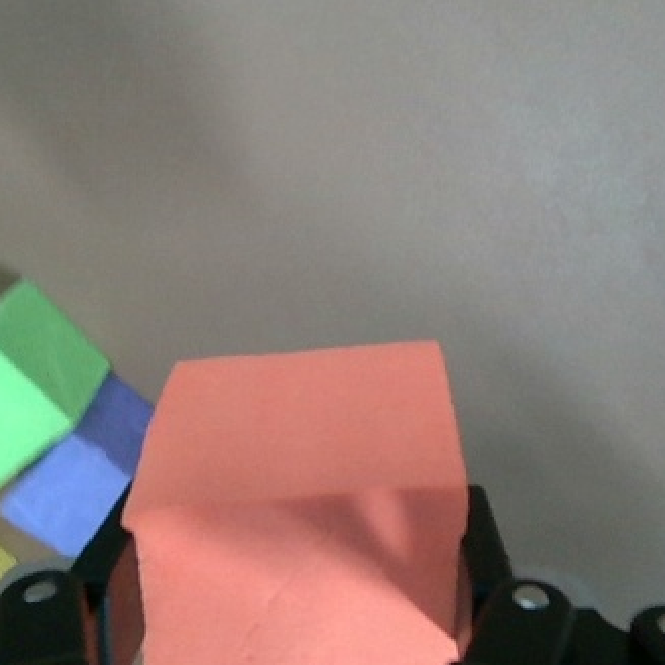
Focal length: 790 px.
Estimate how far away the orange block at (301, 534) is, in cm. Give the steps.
Physical size ≈ 5.7 cm
Endpoints: (135, 534), (460, 534)
Apparent size = 460 - 135 = 325 px
Distance from the camera = focal length * physical size / apparent size = 790 * 5.7 / 325 = 13.9 cm
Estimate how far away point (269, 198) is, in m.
0.380
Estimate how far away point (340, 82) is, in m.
0.363
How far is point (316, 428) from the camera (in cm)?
15.7
